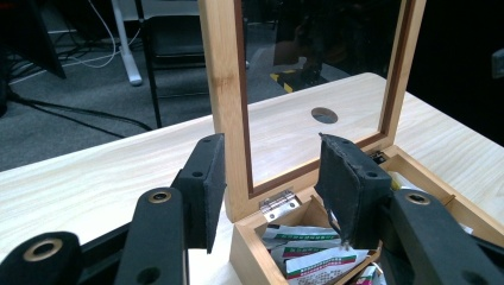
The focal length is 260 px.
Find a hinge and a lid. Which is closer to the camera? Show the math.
Hinge: at (282, 203), depth ~ 23.6 cm
Lid: at (271, 127), depth ~ 21.3 cm
Compare the depths: 21.3 < 23.6
Closer: lid
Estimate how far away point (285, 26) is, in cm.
18.4
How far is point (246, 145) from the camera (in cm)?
19.7
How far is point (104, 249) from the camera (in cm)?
6.2
